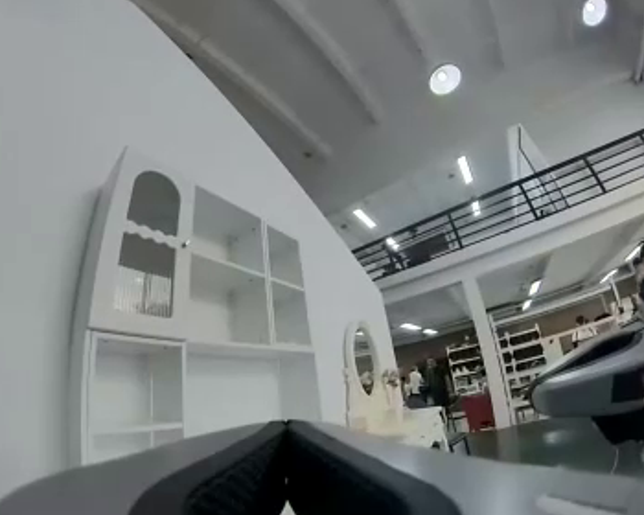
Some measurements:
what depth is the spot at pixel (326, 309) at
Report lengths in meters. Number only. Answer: 2.07
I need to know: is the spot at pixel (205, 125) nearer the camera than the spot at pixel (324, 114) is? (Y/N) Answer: Y
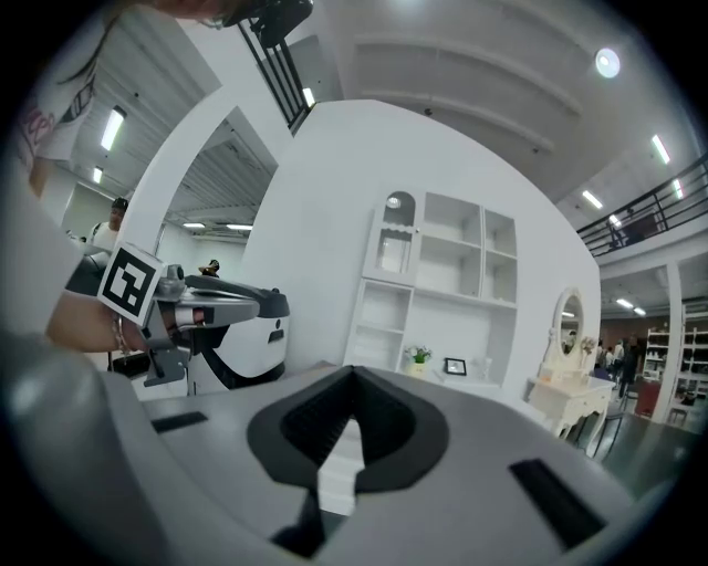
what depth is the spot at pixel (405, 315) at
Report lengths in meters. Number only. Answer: 0.90
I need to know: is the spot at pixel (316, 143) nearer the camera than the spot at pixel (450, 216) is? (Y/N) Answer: N
